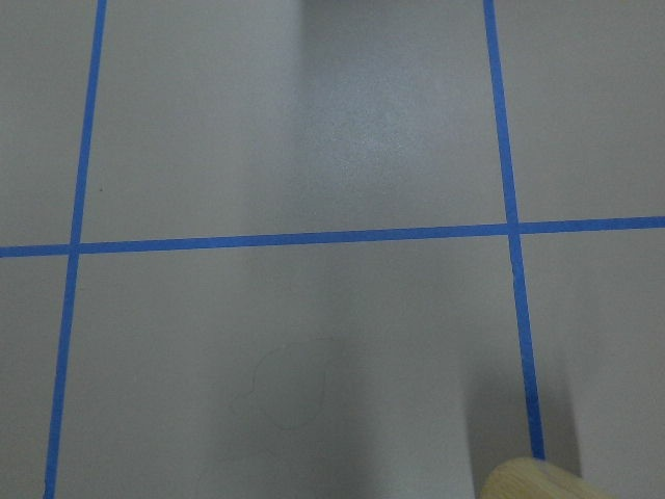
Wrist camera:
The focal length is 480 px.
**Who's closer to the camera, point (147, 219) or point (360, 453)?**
point (360, 453)

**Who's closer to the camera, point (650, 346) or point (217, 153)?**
point (650, 346)

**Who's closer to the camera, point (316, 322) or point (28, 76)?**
point (316, 322)

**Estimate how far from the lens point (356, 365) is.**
around 405 millimeters

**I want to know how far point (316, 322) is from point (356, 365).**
around 50 millimeters

